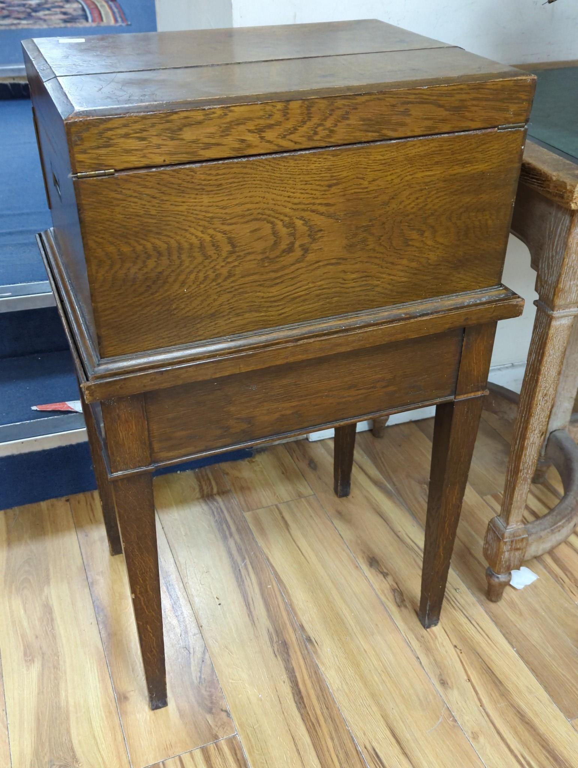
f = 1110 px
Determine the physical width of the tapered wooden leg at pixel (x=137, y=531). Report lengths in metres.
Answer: 0.043 m
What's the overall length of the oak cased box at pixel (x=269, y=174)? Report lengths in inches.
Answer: 20.6 in
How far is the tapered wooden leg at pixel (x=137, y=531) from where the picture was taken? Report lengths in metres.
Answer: 1.392 m
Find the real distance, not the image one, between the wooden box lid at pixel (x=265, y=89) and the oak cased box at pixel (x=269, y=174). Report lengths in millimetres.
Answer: 89 mm
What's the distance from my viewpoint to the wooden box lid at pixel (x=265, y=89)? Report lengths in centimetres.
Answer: 118.0 cm
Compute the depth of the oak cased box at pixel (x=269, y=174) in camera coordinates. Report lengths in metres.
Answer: 1.190 m
